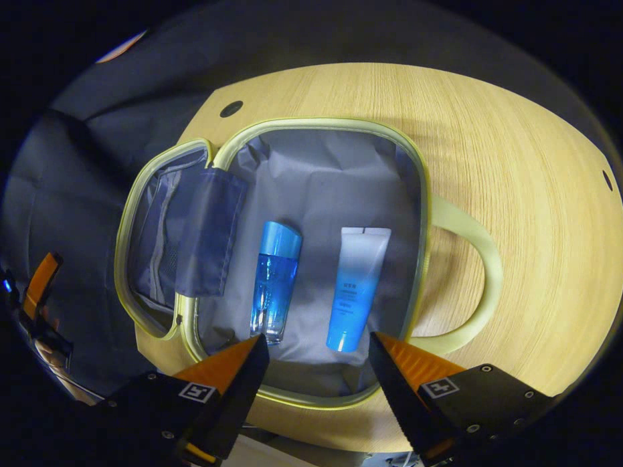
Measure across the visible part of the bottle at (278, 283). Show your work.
True size ≈ 3.9 cm
Edges: (255, 280), (292, 286)
Size in pixels = √((292 − 255)² + (286 − 280)²) = 37 px
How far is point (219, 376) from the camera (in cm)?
8.4
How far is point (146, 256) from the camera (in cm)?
27.6
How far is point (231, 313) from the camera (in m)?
0.239
